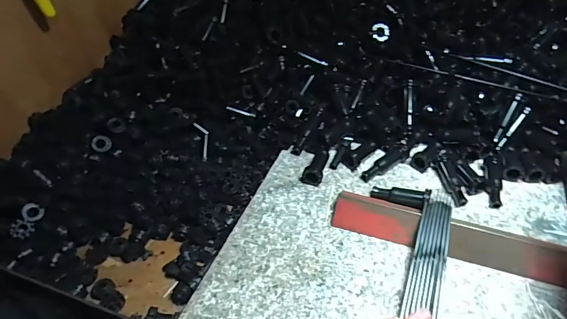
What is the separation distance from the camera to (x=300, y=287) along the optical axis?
0.374 meters

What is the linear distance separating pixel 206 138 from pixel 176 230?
0.136 meters

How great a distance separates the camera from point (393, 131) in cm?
47.9

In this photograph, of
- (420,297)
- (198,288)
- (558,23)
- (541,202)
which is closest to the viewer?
(420,297)

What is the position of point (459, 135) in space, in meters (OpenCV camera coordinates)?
(0.218, -0.030, 0.458)

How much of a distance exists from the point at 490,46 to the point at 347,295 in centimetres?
39.5

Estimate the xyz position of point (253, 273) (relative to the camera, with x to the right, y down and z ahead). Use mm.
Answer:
(-27, 112, 389)

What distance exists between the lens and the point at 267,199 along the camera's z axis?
1.477 feet

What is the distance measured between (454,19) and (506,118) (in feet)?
0.560

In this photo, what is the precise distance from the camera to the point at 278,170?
47.9cm

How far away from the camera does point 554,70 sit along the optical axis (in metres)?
0.464

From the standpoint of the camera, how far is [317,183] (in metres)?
0.459

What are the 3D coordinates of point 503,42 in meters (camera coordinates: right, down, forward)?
(0.307, -0.163, 0.507)

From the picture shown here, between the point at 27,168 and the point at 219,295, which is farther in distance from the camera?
the point at 27,168

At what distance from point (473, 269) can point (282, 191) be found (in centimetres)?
22.4

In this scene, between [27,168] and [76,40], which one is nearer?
[27,168]

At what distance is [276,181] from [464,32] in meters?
0.353

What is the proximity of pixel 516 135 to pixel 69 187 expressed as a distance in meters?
0.529

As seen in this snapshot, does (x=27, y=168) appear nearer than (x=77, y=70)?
Yes

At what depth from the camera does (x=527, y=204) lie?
42.1 cm

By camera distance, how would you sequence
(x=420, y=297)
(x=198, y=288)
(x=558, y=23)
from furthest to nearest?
(x=558, y=23) → (x=198, y=288) → (x=420, y=297)

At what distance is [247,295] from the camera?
374mm

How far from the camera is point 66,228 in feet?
1.465
